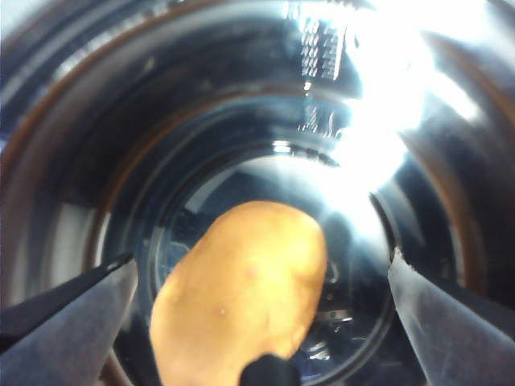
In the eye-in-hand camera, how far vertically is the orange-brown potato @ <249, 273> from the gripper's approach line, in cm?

0.2 cm down

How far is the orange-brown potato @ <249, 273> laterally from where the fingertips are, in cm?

0.5 cm to the left

